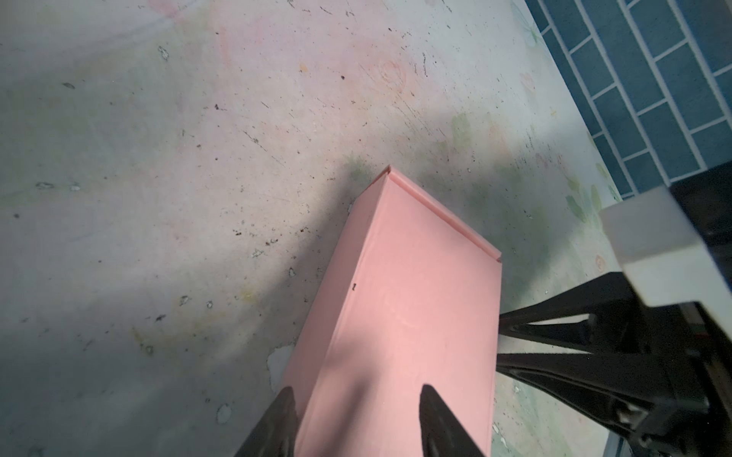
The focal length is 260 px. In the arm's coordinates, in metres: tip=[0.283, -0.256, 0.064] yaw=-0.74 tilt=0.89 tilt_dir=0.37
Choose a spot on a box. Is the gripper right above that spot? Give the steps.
Box: at (416, 301)
Where the gripper would land: (340, 393)
Offset right in the image ≈ 0.043 m
Offset up in the image ≈ 0.036 m
Image right, in the arm's axes = (cos(yaw), sin(yaw)) = (cos(-0.74), sin(-0.74)) = (0.738, -0.674)
Image up, in the arm's axes = (-sin(yaw), cos(yaw)) = (0.674, 0.738)
Move = offset right * image right + offset up * image up = 0.043 * (0.738, -0.674) + 0.036 * (0.674, 0.738) = (0.056, -0.002) m
New position = tip + move = (0.283, -0.256) + (0.056, -0.002) = (0.339, -0.258) m
Length of the move = sqrt(0.056^2 + (-0.002)^2) = 0.056 m
Lined up (within 0.02 m)? 0.056 >= 0.02, so no
